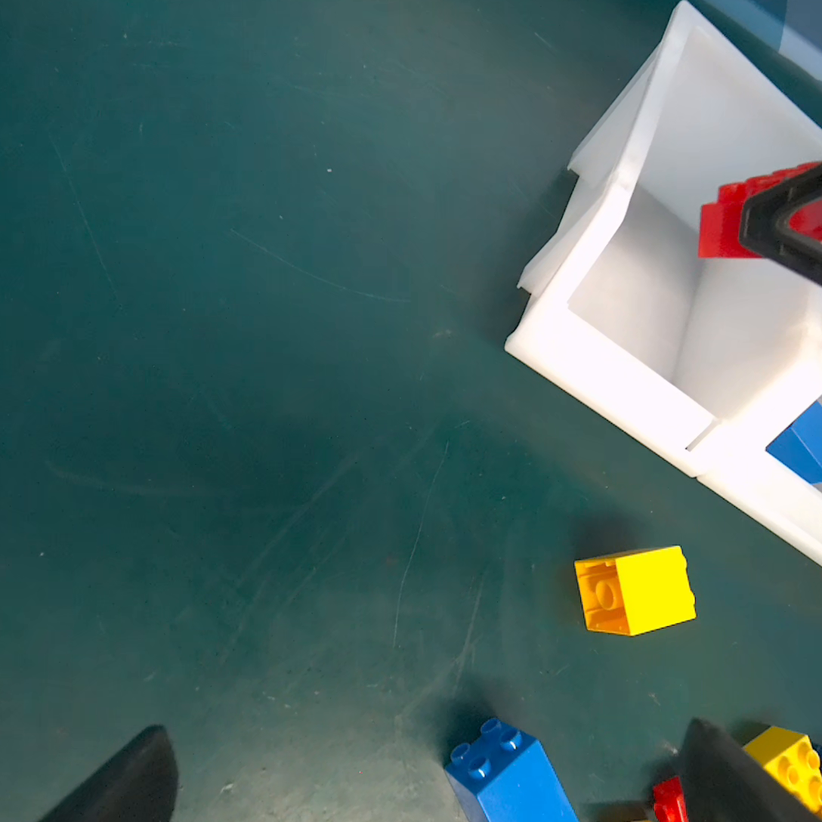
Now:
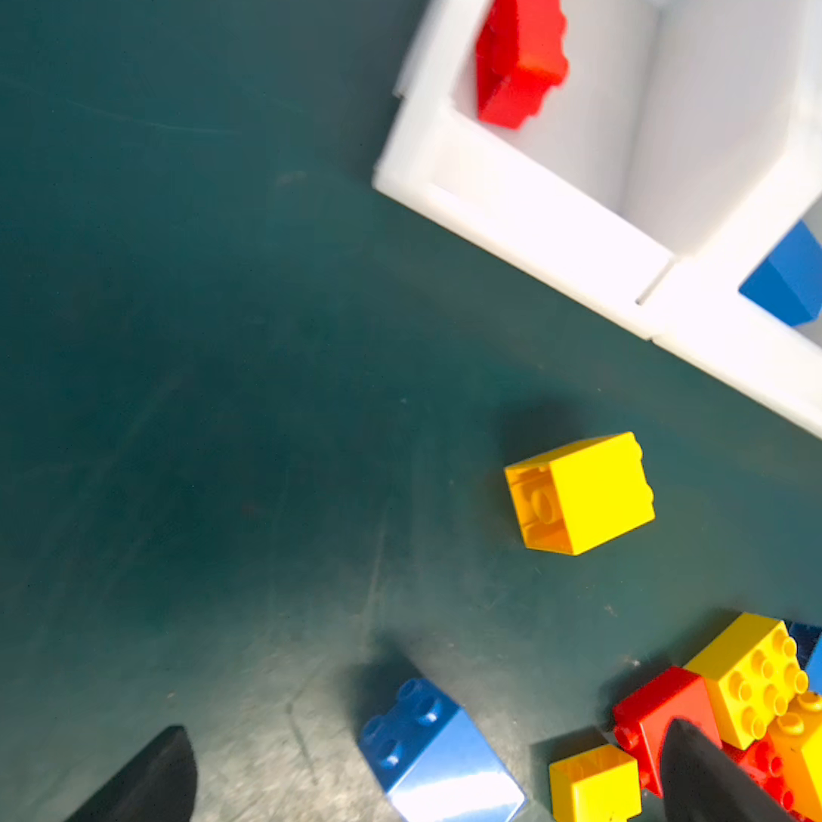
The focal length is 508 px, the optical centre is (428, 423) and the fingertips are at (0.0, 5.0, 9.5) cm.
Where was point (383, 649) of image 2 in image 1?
[470, 691]
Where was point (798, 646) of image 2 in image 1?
[821, 762]
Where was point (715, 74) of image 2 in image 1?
[748, 296]
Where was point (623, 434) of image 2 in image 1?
[672, 547]
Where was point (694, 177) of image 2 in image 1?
[732, 365]
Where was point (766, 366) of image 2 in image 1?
[790, 511]
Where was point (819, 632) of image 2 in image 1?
out of view
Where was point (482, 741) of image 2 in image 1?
[552, 772]
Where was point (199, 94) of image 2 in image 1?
[389, 275]
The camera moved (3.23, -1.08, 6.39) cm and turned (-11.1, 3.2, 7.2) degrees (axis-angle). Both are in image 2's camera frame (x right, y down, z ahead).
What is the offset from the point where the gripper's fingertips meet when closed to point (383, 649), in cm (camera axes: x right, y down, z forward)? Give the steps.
In image 1: (470, 691)
Lens distortion: small
Without the rotation = (470, 691) rotated by (11.1, -3.2, -7.2) degrees = (464, 570)
Shift in x = 464 − 383 = 81 px
Pixels from centre = 464 − 428 = 36 px
Depth = (focal length × move right − pixels from centre × move ahead) / shift = (508 × 3.23 − 36 × 6.39) / 81 = (1640.84 − 230.04) / 81 = 1410.8 / 81 = 17.4 cm
Right of the camera ≈ -1.6 cm
Down from the camera ≈ 7.2 cm
From the fingertips = (right, down, depth) − fingertips = (-1.6, 7.2, 17.4) − (0.0, 5.0, 9.5) = (-1.6, 2.2, 7.9) cm
Is that point where the fingertips would close? no
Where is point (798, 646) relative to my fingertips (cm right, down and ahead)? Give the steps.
In image 1: (821, 762)
Lens distortion: small, but non-square pixels can throw off triangulation
Depth ≈ 24.7 cm
Right of the camera ≈ 18.0 cm
Down from the camera ≈ 10.1 cm
From the fingertips = (right, down, depth) − fingertips = (18.0, 10.1, 24.7) − (0.0, 5.0, 9.5) = (18.0, 5.1, 15.2) cm
Is that point where the fingertips would close? no
